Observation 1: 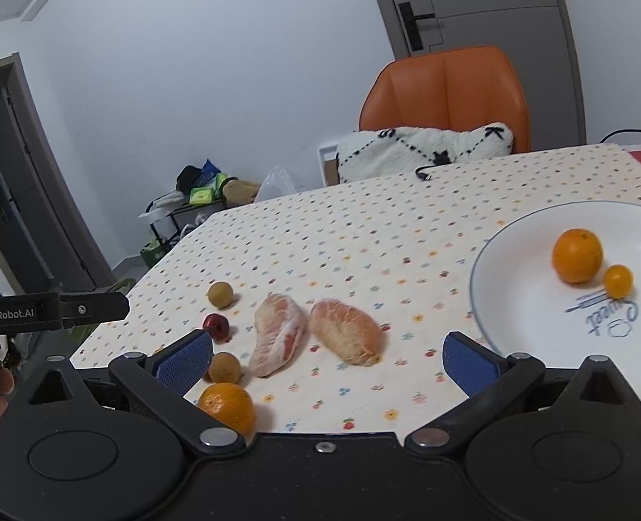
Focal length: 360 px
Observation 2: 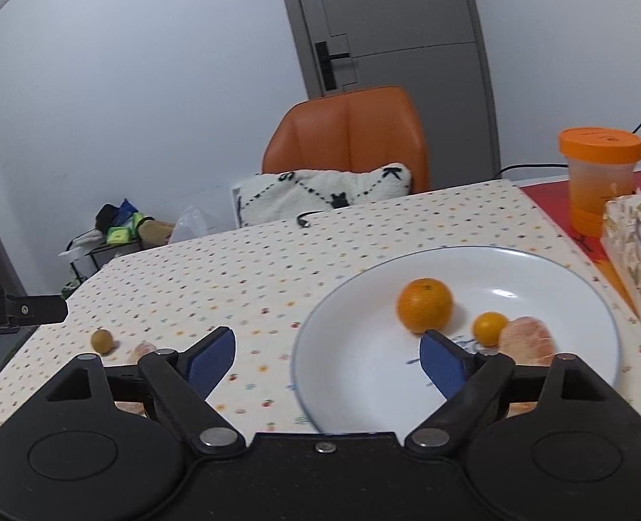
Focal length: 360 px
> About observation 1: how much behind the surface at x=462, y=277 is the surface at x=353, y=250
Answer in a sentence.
Depth difference is 3.7 inches.
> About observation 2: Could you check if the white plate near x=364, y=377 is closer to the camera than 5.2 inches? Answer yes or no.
no
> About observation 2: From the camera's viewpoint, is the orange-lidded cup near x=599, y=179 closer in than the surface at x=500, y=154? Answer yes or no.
yes
